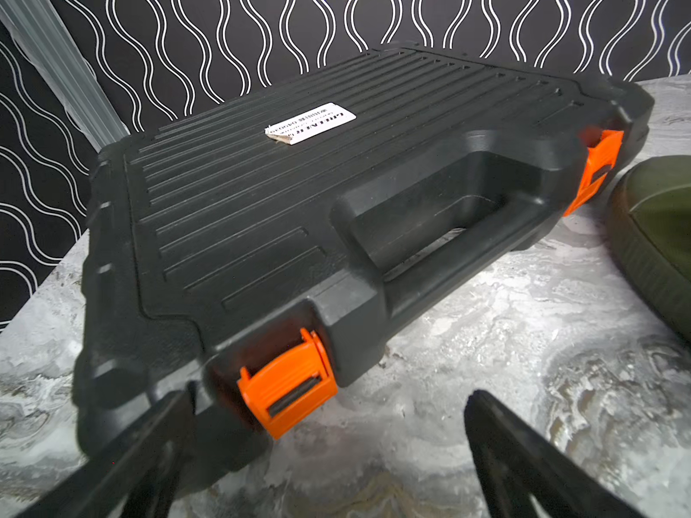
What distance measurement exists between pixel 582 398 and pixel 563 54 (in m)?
0.430

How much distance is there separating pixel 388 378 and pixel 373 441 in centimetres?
3.2

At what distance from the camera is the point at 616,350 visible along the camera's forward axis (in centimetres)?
17.1

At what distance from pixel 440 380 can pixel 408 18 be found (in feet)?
1.292

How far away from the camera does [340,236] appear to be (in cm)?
13.2

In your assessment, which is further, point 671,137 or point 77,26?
point 77,26

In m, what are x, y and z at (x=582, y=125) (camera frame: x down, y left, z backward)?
(-0.077, -0.144, -0.183)

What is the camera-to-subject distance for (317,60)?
1.238 ft

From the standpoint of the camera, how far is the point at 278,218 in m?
0.143

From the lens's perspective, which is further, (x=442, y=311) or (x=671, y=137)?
(x=671, y=137)

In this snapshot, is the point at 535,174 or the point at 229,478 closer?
the point at 229,478

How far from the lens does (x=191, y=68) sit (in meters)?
0.369

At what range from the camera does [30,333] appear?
0.713ft

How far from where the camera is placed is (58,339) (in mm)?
210

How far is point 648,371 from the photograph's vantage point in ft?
0.533

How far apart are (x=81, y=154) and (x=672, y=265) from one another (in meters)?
0.589

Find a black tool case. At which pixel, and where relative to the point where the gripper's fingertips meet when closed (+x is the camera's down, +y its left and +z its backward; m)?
[325,202], offset (-0.074, 0.005, -0.052)

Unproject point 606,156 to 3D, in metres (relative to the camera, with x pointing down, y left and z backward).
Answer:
(-0.065, -0.173, -0.202)
